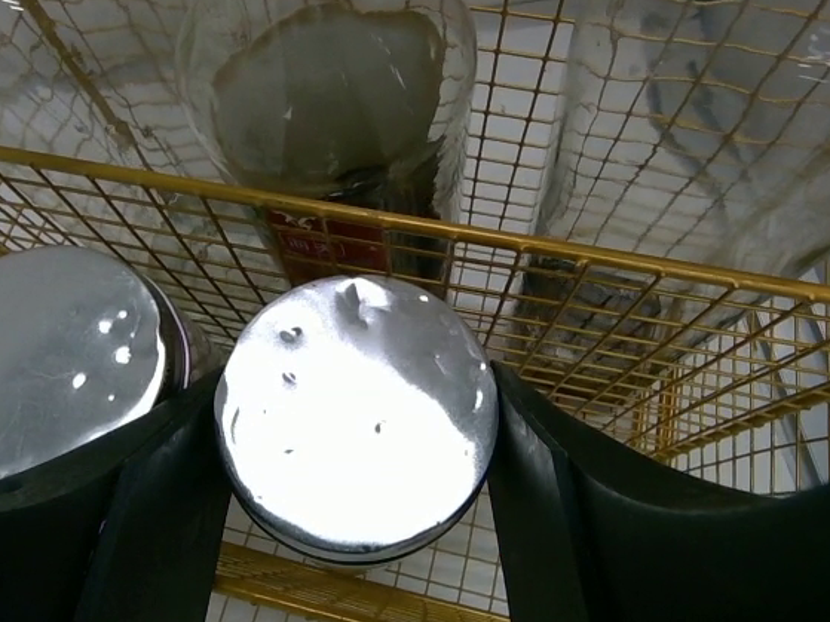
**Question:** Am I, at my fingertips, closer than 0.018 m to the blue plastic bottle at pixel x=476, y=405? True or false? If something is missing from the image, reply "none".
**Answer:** none

**Question:** Is the silver-lidded shaker at pixel x=354, y=414 within a radius of 0.085 m around the gripper fingertips? True or false? If something is missing from the image, reply "none".
**Answer:** true

